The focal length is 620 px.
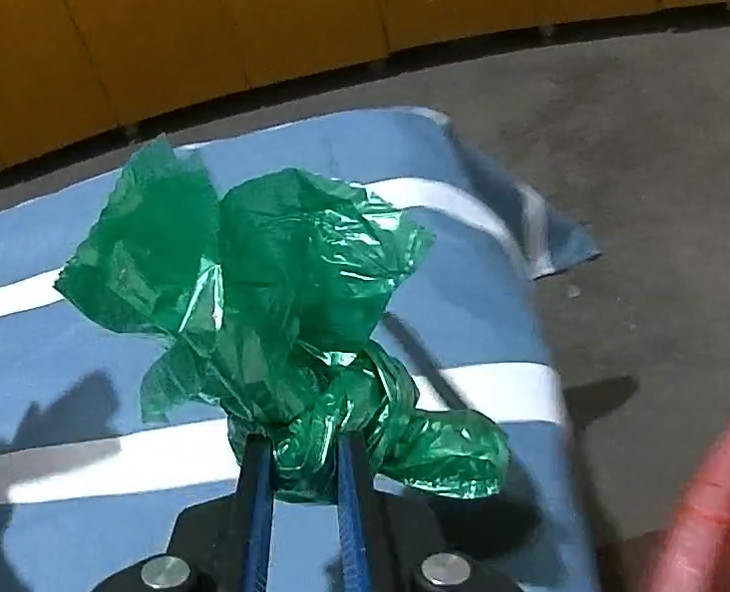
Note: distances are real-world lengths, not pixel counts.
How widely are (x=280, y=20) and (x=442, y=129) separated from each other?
3.809ft

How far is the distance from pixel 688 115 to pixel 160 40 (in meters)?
1.261

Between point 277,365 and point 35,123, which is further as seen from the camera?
point 35,123

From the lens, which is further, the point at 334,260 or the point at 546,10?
the point at 546,10

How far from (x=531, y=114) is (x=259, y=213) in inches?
51.01

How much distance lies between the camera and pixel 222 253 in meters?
0.114

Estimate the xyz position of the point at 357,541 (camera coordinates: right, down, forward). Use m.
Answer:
(-0.001, 0.036, 0.084)

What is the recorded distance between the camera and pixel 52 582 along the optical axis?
0.186 metres

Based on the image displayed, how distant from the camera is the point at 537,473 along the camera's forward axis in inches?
7.51

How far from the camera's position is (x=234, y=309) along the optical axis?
11.0 cm

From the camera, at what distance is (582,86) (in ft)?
4.403

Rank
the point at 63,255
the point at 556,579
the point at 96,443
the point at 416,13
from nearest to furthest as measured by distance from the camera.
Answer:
1. the point at 556,579
2. the point at 96,443
3. the point at 63,255
4. the point at 416,13

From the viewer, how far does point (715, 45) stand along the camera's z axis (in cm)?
140.5

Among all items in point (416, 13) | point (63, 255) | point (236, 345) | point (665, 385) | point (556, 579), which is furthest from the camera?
point (416, 13)

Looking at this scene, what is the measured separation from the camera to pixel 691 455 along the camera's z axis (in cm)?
68.0

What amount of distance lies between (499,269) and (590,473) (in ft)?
1.708

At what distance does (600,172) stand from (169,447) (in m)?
1.065

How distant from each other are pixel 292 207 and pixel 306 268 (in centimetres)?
1.3

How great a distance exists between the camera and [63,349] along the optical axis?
0.913 ft

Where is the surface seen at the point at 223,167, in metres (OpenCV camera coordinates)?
(-0.086, -0.079, 0.367)

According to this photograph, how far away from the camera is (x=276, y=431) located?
0.384ft

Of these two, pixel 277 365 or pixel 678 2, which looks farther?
pixel 678 2

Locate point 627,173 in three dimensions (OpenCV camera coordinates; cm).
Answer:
(50.5, -23.1, 108.7)
